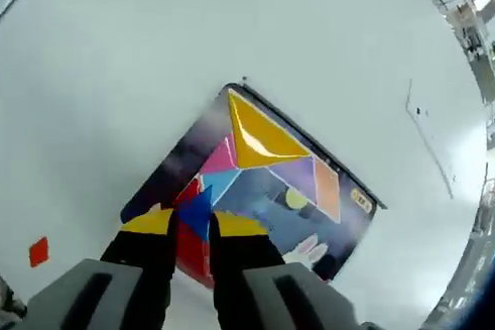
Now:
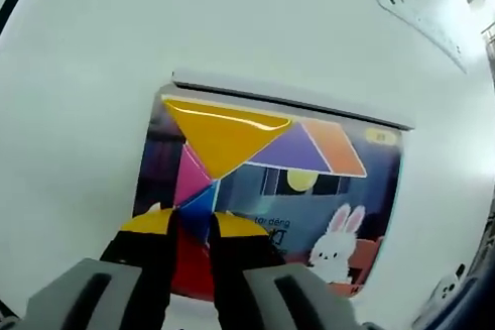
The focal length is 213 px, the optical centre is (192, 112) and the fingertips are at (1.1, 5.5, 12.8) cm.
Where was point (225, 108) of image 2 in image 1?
[270, 121]
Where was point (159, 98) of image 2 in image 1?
[225, 91]
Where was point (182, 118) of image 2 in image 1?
[238, 113]
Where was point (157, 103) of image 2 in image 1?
[219, 96]
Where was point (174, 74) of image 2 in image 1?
[245, 78]
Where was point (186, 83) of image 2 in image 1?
[251, 89]
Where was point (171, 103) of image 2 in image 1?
[234, 99]
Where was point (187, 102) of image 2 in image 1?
[246, 103]
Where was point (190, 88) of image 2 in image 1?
[252, 94]
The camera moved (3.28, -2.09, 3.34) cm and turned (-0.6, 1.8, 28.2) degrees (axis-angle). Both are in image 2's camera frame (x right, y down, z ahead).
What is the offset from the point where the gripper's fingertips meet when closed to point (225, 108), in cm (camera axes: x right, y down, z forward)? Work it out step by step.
Match in image 1: (270, 121)
Lens distortion: too large to triangulate
Depth by eye ≈ 13.3 cm
Right of the camera = (x - centre x) × depth / focal length = (225 - 192) × 13.3 / 213 = 2.1 cm
Down from the camera = (y - centre y) × depth / focal length = (108 - 112) × 13.3 / 213 = -0.2 cm
From the fingertips = (right, down, depth) - fingertips = (2.1, -0.2, 13.3) - (1.1, 5.5, 12.8) = (1.0, -5.7, 0.5) cm
Would the fingertips close on that exact spot? no
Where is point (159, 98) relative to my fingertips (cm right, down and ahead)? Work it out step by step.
Match in image 1: (225, 91)
Lens distortion: small
Without the rotation = (225, 91) rotated by (0.6, -1.8, -28.2) degrees = (204, 77)
Parallax in x = 204 - 159 = 45 px
Pixels from centre = 204 - 192 = 12 px
Depth = (focal length × move right - pixels from centre × move ahead) / parallax = (213 × 3.28 - 12 × 3.34) / 45 = (698.64 - 40.08) / 45 = 658.56 / 45 = 14.6 cm
Right of the camera = (x - centre x) × depth / focal length = (159 - 192) × 14.6 / 213 = -2.3 cm
Down from the camera = (y - centre y) × depth / focal length = (98 - 112) × 14.6 / 213 = -1.0 cm
From the fingertips = (right, down, depth) - fingertips = (-2.3, -1.0, 14.6) - (1.1, 5.5, 12.8) = (-3.4, -6.5, 1.8) cm
Would the fingertips close on that exact spot? no
